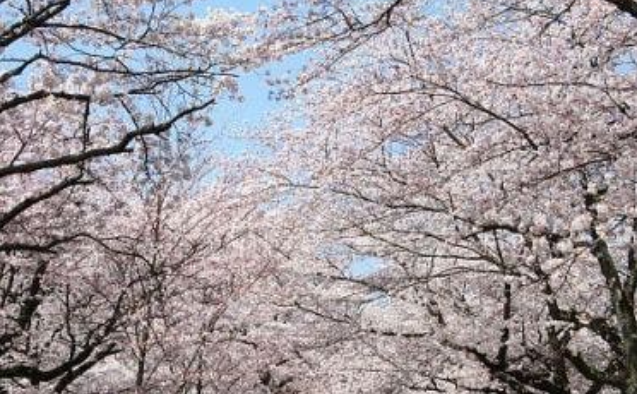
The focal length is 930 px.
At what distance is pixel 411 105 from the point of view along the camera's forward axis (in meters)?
12.9

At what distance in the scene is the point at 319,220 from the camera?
17.0 meters

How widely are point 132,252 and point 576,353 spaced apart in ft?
32.0

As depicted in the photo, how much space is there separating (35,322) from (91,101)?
7254 millimetres

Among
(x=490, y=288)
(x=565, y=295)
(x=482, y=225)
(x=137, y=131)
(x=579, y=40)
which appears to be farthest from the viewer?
(x=490, y=288)

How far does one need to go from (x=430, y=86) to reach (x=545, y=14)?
277 cm

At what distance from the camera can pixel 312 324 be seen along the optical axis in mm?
20931

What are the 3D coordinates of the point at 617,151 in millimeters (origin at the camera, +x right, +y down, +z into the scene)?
(3434, -517, 10748)

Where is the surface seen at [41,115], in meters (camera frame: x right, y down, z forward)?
(-3.54, -1.04, 11.83)

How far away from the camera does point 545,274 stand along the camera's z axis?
15.1 m

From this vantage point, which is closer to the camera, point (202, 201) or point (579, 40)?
point (579, 40)

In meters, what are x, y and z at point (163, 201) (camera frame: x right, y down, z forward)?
(-2.65, 0.07, 15.79)

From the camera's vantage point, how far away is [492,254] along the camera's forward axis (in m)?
16.5

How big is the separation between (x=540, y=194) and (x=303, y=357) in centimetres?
1376

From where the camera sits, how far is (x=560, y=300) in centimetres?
1710

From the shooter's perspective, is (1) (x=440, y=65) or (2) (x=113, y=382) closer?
(1) (x=440, y=65)

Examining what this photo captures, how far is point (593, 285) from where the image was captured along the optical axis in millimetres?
18515

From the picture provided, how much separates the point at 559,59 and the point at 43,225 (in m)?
7.24

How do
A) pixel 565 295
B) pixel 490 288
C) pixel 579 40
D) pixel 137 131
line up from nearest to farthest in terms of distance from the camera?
pixel 137 131 < pixel 579 40 < pixel 565 295 < pixel 490 288

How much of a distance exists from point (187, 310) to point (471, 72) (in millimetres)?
7396

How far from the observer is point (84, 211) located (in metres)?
13.3

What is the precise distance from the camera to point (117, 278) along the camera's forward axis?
1519 cm

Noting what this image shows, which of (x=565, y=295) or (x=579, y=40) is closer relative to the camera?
(x=579, y=40)
